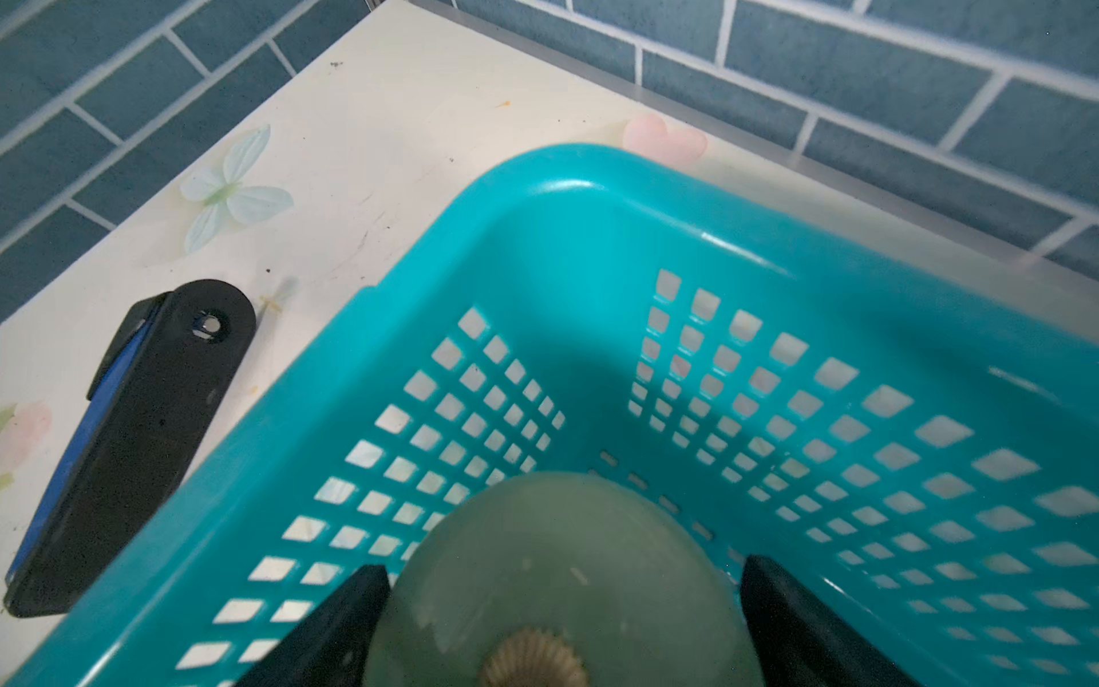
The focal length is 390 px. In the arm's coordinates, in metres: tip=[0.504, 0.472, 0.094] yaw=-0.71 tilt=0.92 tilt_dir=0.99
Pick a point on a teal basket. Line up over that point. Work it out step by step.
Teal basket: at (595, 173)
Spot straight below the gripper: (593, 565)
Error right in the image ≈ 0.012 m
Error up in the image ≈ 0.087 m
Image right, in the arm's axes = (cos(yaw), sin(yaw)) = (cos(-0.71), sin(-0.71)) = (0.758, -0.652)
Image up, in the arm's axes = (-sin(yaw), cos(yaw)) = (0.652, 0.758)
Move = error right × image right + error up × image up = 0.012 × (0.758, -0.652) + 0.087 × (0.652, 0.758) = (0.066, 0.058) m
Target = tip + move = (0.504, 0.472) + (0.066, 0.058) = (0.570, 0.530) m
Distance to move = √(0.066² + 0.058²) = 0.088 m
Lined up before the move (within 0.02 m)? 0.088 ≥ 0.02, so no
